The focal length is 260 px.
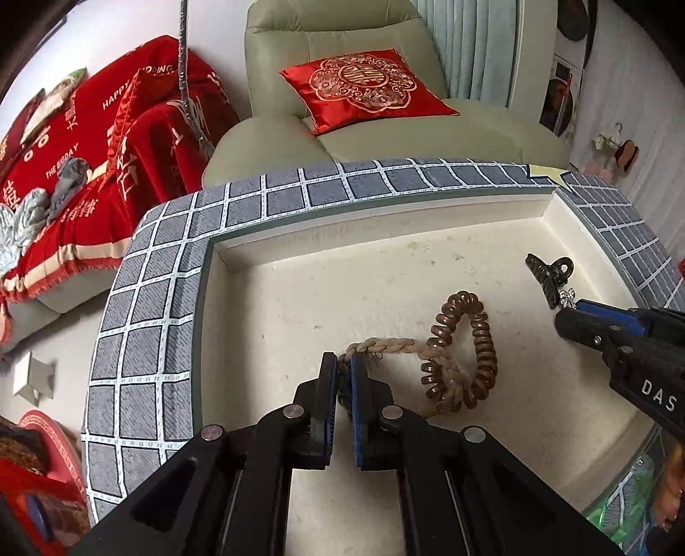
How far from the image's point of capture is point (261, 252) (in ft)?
0.546

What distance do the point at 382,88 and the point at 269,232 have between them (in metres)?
0.670

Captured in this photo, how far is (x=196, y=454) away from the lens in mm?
55

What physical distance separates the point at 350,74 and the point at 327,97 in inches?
4.71

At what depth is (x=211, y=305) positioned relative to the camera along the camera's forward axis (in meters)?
0.132

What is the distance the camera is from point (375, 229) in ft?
0.569

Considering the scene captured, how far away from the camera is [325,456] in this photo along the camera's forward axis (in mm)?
66

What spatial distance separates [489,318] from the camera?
142 millimetres

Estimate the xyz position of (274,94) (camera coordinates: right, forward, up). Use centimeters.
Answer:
(-24.2, 68.7, 67.2)

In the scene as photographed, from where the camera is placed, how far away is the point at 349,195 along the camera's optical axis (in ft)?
0.741

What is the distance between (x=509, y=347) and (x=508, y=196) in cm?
12.1

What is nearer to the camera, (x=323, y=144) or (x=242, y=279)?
(x=242, y=279)

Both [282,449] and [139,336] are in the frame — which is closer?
[282,449]

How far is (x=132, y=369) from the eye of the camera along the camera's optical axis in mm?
130

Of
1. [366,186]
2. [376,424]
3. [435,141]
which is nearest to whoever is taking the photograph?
[376,424]

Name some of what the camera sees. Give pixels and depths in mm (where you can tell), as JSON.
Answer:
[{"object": "braided tan rope bracelet", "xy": [394, 344]}, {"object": "red pillow", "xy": [364, 86], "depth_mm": 552}, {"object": "green bangle", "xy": [629, 509]}, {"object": "cream tray floor", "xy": [343, 274], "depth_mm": 166}, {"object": "brown spiral hair tie", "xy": [465, 351]}, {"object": "red-covered sofa", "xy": [86, 150]}]

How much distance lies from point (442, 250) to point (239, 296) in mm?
140

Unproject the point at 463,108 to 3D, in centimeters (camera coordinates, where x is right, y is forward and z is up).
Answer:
(37.4, 62.6, 58.3)
